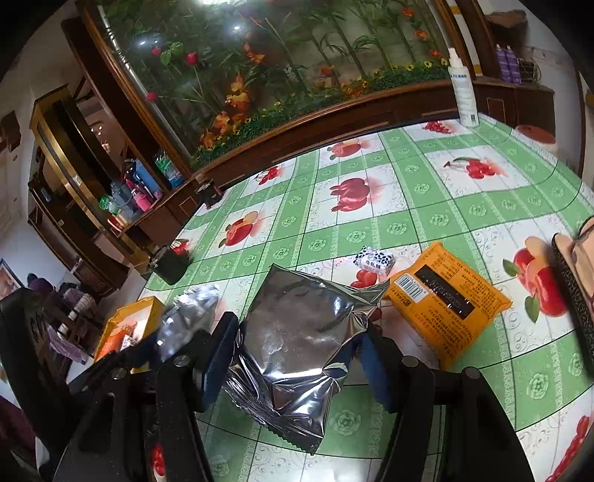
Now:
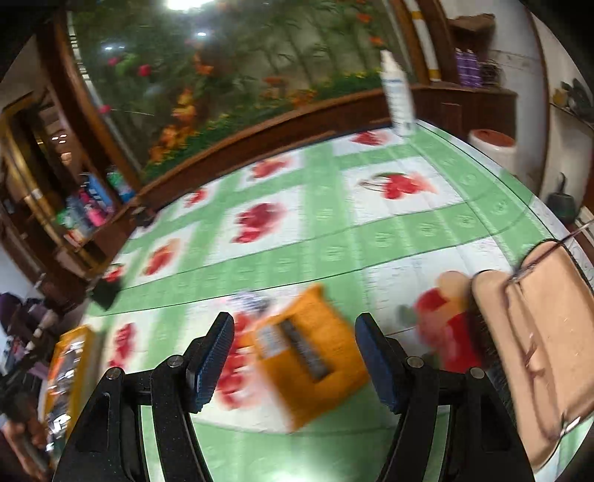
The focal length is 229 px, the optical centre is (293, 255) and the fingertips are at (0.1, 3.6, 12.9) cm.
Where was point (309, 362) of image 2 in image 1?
[454, 301]
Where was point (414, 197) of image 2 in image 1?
[493, 178]
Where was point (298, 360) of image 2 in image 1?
[443, 301]
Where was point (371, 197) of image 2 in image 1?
[458, 176]
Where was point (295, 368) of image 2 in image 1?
[442, 308]
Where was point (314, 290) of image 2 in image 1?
[437, 245]
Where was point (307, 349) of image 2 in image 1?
[448, 291]
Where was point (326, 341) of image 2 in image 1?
[462, 284]
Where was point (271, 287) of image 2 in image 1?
[388, 248]
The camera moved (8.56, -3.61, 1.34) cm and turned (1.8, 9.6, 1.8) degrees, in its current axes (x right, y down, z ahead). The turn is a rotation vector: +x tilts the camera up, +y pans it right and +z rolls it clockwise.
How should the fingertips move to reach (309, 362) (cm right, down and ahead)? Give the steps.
Match in image 1: (454, 301)
Lens distortion: too large to triangulate
Depth ≈ 14.2 cm
Right of the camera ≈ 1.1 cm
Down from the camera ≈ 7.2 cm
From the fingertips = (right, down, depth) - fingertips = (1.1, 7.2, 14.2) - (0.1, 3.6, 12.9) = (1.0, 3.6, 1.3) cm
Between the fingers? no
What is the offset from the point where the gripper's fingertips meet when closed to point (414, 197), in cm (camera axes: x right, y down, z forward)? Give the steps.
Match in image 1: (493, 178)
Lens distortion: too large to triangulate
Depth ≈ 24.0 cm
Right of the camera ≈ 14.5 cm
Down from the camera ≈ -7.0 cm
From the fingertips = (right, down, depth) - fingertips = (14.5, -7.0, 24.0) - (0.1, 3.6, 12.9) = (14.4, -10.6, 11.1) cm
Between the fingers? no
